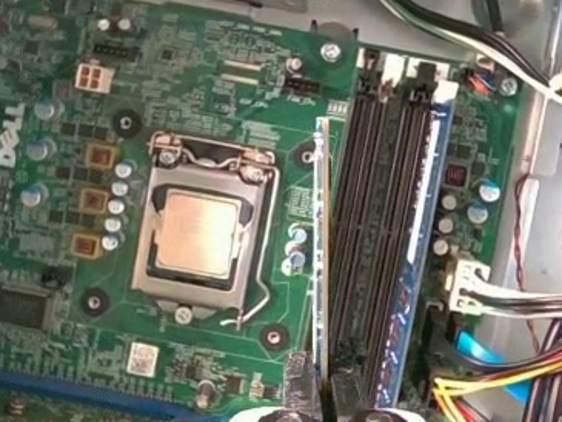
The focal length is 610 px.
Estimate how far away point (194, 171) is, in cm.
24.6
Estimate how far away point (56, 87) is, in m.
0.245
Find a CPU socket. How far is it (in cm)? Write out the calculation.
Position in the image: (213, 188)
Edges: (195, 316), (219, 142)
Size in pixels = √((219 - 195)² + (316 - 142)²) = 176 px
Real size ≈ 7.2 cm
Distance = focal length · real size / size in pixels = 610 · 7.2 / 176 = 25.0 cm
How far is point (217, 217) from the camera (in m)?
0.244
